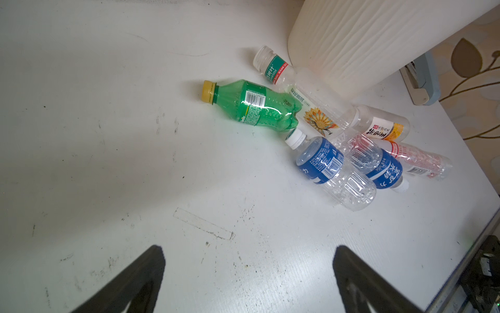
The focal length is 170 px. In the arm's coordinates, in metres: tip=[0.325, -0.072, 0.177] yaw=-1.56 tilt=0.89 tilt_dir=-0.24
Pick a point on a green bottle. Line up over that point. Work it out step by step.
Green bottle: pixel (252, 104)
Spot straight below the gripper: (212, 242)
Gap right in the image ≈ 0.039 m
Gap up in the image ≈ 0.177 m
Image right, in the arm's axes = (cos(yaw), sin(yaw)) = (cos(-1.56), sin(-1.56)) = (0.011, -1.000)
Image up, in the arm's axes = (-sin(yaw), cos(yaw)) = (1.000, 0.011)
Move = gap right × image right + gap up × image up = 0.039 × (0.011, -1.000) + 0.177 × (1.000, 0.011) = (0.177, -0.037) m
Target = tip + move = (0.325, -0.072) + (0.177, -0.037) = (0.502, -0.109) m
Distance to move = √(0.177² + (-0.037)²) = 0.181 m
Lined up already (within 0.02 m)? 0.181 ≥ 0.02, so no
